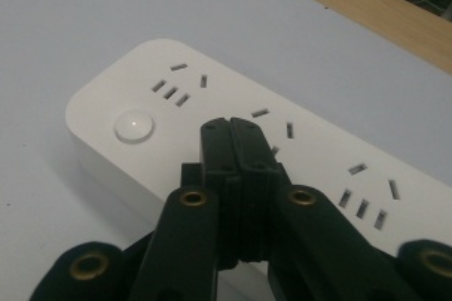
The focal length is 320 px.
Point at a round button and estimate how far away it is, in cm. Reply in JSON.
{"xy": [133, 125], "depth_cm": 12.3}
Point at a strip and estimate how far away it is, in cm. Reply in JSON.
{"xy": [191, 125], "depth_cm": 12.6}
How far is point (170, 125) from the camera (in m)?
0.125
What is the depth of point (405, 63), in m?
0.201
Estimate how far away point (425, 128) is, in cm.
17.5
